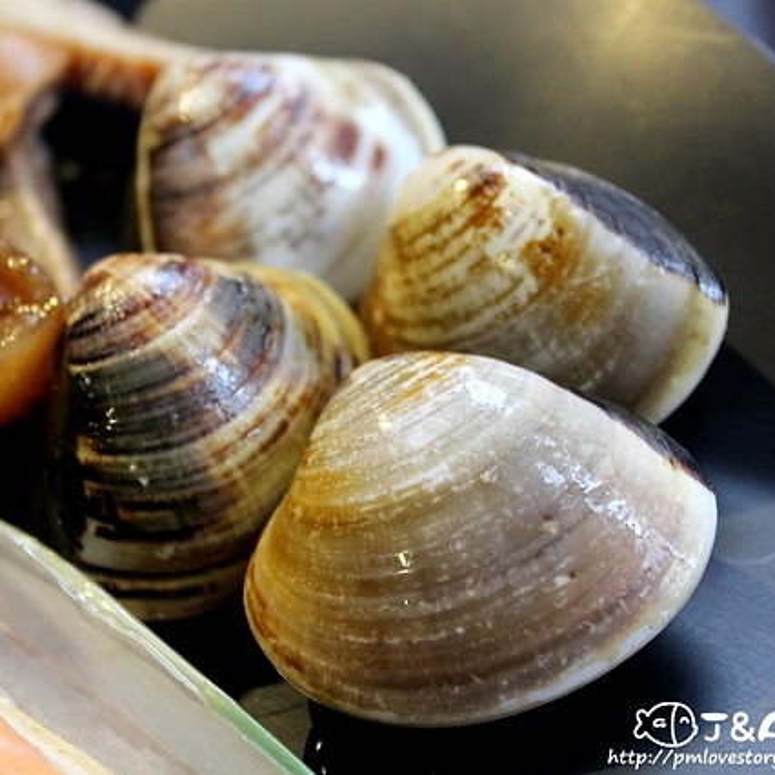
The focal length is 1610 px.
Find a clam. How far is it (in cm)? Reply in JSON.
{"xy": [473, 543], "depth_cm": 14.3}
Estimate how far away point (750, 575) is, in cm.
15.9
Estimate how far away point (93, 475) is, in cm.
16.6
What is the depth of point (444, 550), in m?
0.143
